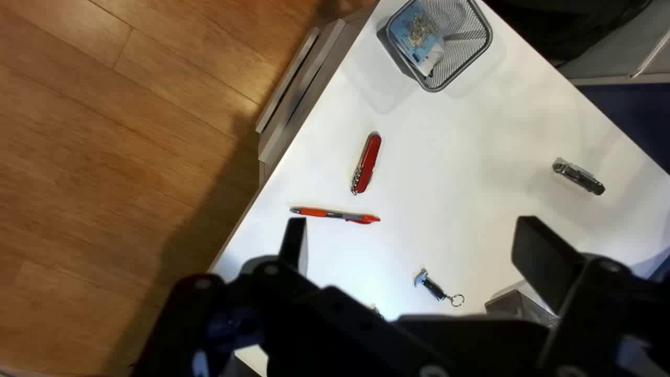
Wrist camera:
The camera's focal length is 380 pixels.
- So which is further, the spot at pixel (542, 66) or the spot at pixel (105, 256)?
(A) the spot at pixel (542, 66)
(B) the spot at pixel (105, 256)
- B
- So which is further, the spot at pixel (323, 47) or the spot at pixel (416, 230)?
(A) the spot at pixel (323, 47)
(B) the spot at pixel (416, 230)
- A
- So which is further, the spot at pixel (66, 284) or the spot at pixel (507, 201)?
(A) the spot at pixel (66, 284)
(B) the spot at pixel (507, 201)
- A
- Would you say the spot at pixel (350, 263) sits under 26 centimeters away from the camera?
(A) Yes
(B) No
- B
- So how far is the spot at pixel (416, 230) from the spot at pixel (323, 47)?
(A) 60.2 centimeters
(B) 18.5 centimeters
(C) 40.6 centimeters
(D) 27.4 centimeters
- C
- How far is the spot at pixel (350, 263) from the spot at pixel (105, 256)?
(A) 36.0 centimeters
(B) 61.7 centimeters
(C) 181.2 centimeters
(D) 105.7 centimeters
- D
